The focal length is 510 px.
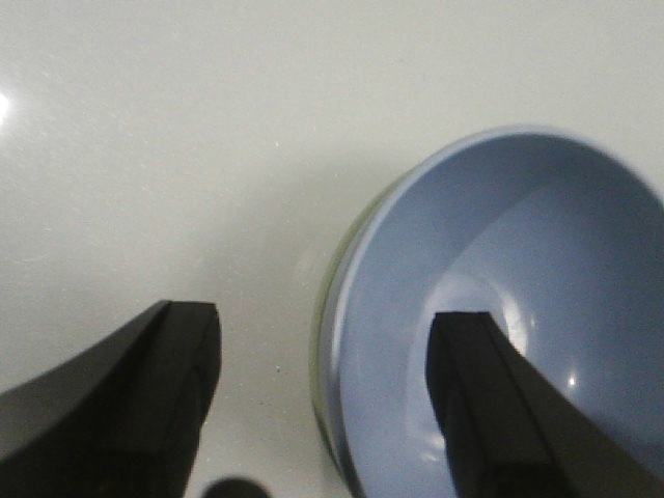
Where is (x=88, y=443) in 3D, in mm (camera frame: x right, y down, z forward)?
(-35, 31, 73)

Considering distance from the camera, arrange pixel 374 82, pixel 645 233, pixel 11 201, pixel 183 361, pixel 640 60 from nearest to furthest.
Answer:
pixel 183 361, pixel 645 233, pixel 11 201, pixel 374 82, pixel 640 60

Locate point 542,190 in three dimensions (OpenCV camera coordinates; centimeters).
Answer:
(7.1, -1.2, 17.3)

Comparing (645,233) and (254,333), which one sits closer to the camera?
(645,233)

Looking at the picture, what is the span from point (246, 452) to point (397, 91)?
0.520 feet

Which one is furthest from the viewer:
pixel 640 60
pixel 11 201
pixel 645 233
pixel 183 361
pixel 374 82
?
pixel 640 60

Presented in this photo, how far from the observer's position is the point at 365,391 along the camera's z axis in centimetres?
17.8

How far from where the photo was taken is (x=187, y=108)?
204 mm

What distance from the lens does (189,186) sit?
201mm

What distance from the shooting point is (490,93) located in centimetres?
22.5

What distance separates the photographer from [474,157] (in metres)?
0.159

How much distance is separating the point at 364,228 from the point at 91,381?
0.093 metres

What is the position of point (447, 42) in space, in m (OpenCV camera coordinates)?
(0.050, -0.080, 0.224)

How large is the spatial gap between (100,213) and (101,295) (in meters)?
0.031

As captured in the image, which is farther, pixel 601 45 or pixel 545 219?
pixel 601 45

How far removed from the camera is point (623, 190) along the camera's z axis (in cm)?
16.1

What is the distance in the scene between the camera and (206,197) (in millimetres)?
202

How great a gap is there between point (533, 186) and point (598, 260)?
0.127 ft

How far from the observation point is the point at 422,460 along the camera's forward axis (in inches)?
7.18

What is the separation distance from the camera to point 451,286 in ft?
0.648

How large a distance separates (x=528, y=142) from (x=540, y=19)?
112mm

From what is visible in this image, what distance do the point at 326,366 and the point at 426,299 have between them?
0.066m

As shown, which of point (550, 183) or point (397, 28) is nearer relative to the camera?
point (550, 183)
